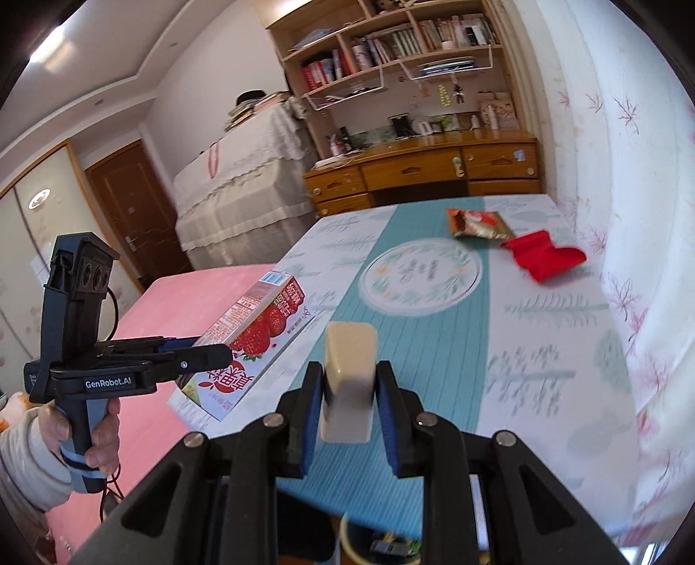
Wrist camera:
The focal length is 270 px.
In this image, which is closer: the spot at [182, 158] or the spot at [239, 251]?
spot at [239, 251]
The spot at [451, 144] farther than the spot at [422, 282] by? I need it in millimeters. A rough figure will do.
525
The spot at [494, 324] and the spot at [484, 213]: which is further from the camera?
spot at [484, 213]
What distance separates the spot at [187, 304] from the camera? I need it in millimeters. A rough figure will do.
1046
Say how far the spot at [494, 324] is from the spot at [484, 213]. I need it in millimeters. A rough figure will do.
272
